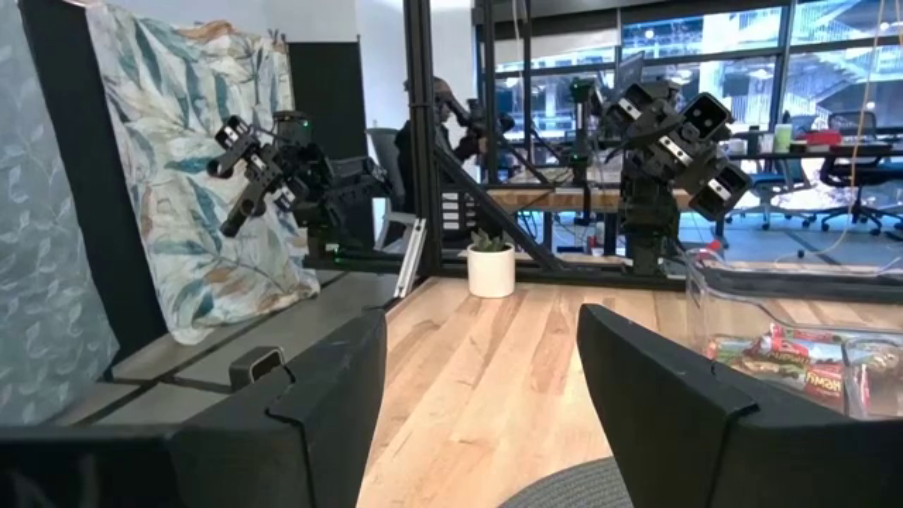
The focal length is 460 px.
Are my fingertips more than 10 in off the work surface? no
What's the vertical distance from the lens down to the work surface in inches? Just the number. 10.4
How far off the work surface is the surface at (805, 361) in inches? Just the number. 1.3
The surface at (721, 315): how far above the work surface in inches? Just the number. 2.4
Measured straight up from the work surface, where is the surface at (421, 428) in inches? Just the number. 0.0
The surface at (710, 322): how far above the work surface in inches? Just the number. 2.1
